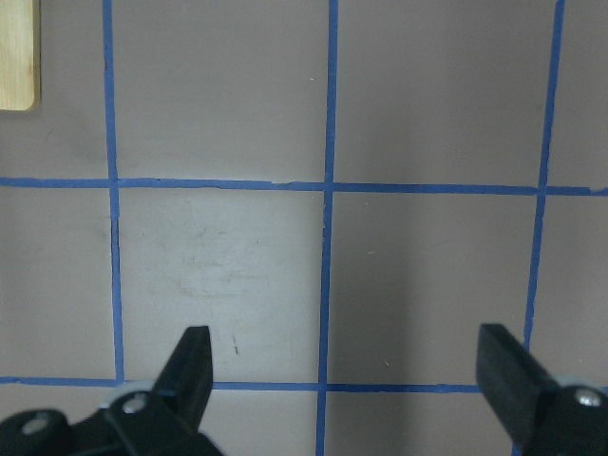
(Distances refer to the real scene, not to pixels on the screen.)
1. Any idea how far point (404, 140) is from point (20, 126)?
about 424 mm
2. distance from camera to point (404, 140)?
about 493 mm
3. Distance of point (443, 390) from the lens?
about 535 mm
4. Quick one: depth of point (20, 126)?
about 488 mm
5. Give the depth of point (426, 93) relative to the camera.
about 486 mm
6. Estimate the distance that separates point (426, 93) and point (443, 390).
about 349 mm
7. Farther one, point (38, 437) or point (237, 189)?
point (237, 189)
